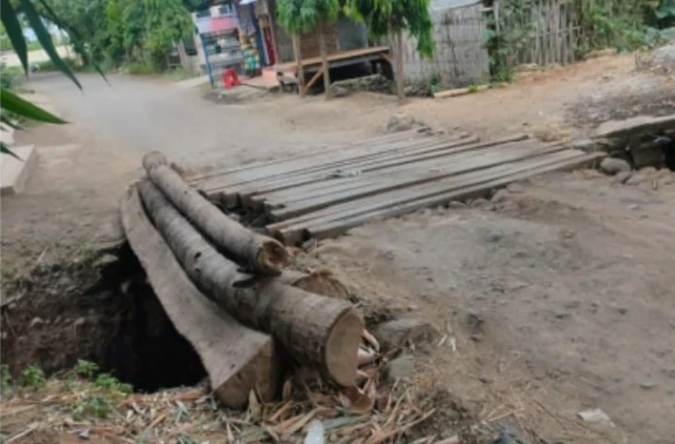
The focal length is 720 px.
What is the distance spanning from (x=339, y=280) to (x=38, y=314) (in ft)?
9.79

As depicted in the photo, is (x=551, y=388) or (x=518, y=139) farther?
(x=518, y=139)

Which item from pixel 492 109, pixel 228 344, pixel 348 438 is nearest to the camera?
pixel 348 438

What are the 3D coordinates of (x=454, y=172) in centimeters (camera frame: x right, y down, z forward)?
(98, -41, 602)

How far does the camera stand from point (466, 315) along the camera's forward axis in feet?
11.5

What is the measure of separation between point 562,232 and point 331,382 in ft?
6.91

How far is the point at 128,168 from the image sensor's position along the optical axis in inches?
360

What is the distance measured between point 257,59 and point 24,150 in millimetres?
10973

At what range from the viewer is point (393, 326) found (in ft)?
11.1

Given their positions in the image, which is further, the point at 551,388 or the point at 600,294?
the point at 600,294

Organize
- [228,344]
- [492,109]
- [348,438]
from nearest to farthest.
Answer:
[348,438] → [228,344] → [492,109]

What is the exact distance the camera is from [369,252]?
4.54 m

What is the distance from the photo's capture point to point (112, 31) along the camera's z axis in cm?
3045

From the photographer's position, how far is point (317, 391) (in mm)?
3160

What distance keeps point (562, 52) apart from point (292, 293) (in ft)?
35.2

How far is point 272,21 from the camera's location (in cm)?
1836

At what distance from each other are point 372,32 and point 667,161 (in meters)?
6.22

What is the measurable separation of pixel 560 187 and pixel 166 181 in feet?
10.8

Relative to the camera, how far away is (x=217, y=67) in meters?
21.1

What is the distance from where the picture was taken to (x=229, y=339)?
357 centimetres

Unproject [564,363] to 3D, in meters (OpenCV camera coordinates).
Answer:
(0.94, 0.59, 2.98)

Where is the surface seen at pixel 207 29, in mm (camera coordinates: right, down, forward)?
(-3725, -5527, 20562)

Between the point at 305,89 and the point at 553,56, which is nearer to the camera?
the point at 553,56
